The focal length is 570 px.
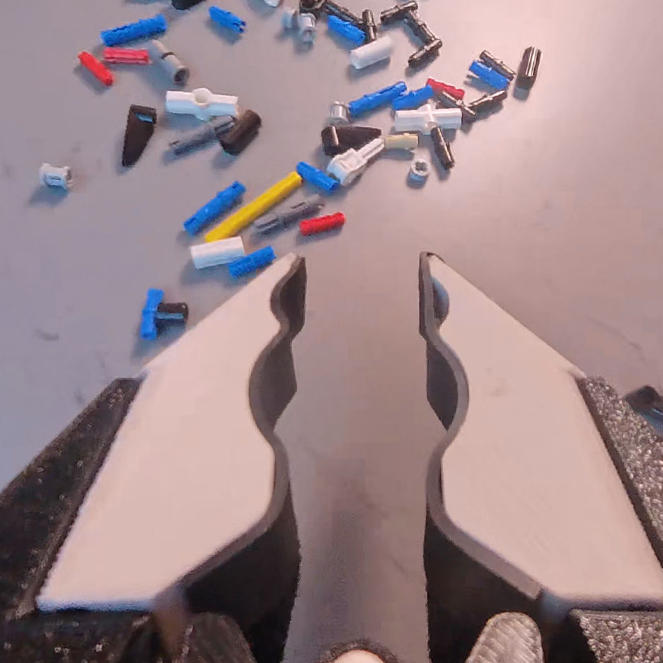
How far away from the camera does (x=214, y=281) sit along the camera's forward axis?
0.188 meters

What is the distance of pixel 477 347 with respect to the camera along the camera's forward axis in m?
0.101

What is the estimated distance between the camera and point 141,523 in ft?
0.242

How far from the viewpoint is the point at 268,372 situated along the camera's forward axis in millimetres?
101

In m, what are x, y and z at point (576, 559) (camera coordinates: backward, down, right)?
(-0.066, 0.027, 0.029)

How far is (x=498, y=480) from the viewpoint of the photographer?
7.7 centimetres

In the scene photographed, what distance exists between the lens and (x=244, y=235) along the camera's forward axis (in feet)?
0.637

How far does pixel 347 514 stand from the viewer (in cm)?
16.4

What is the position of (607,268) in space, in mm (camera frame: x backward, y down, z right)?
(-196, -23, 99)

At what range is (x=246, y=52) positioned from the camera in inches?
8.72

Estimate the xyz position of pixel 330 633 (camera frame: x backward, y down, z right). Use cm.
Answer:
(-15.4, 8.0, 0.0)

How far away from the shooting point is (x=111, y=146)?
0.668 feet
